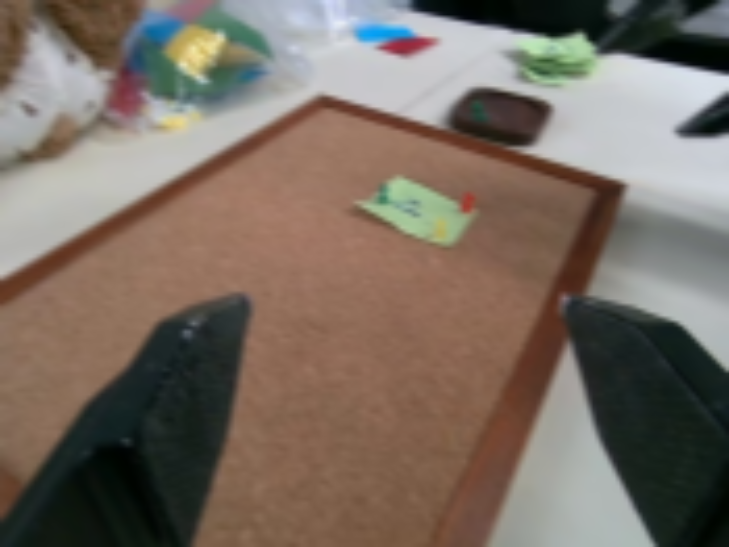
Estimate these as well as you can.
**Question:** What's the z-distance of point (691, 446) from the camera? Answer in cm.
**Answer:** 6.2

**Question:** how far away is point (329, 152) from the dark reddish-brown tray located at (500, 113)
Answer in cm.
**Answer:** 18.2

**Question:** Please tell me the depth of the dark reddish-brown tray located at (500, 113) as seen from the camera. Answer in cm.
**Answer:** 43.9

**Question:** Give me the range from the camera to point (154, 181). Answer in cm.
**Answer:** 35.7

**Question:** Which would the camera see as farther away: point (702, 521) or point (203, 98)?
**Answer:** point (203, 98)

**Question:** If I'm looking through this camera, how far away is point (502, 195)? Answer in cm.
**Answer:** 33.7

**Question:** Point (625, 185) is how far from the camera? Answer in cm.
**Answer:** 34.4

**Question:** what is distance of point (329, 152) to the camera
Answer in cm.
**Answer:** 38.1

